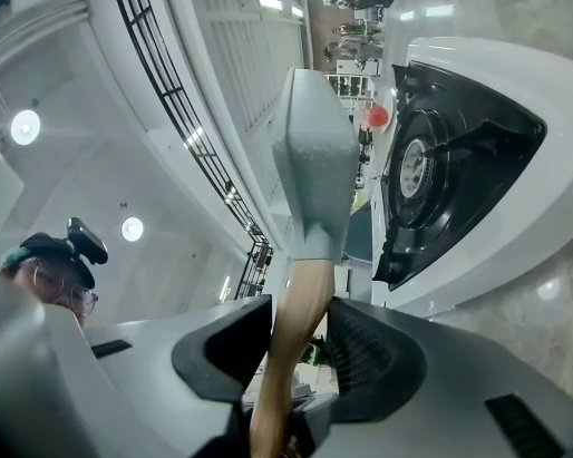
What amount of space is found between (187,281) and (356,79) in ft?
31.104

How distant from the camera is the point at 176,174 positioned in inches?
150.19

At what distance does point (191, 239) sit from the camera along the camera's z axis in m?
5.566

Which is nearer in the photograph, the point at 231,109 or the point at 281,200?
the point at 231,109

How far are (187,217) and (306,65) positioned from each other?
6.912m

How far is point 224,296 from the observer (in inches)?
289.76

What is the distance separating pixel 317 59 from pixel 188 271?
29.322ft

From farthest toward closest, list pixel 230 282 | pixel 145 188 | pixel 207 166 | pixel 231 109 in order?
pixel 230 282 → pixel 145 188 → pixel 207 166 → pixel 231 109

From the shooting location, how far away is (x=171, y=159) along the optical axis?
3600 millimetres

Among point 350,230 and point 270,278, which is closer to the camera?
point 350,230

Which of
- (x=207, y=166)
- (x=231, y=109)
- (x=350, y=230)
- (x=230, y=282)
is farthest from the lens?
(x=230, y=282)

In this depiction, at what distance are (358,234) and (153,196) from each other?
5251 mm

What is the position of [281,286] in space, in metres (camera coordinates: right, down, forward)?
(-0.179, 1.948, 5.561)

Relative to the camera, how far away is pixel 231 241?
23.195 feet

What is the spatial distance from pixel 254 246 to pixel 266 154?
11.826 ft

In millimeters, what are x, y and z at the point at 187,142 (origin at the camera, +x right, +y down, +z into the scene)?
(-1840, -1560, 2651)

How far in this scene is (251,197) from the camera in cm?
344.6

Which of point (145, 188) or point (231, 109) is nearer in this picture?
point (231, 109)

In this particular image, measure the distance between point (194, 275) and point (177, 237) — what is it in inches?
65.37

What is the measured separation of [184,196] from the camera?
4.754m

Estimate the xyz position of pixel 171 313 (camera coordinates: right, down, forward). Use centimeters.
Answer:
(-400.8, 297.3, 501.3)

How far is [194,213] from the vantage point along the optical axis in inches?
210.92

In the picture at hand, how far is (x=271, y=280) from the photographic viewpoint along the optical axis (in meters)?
5.348
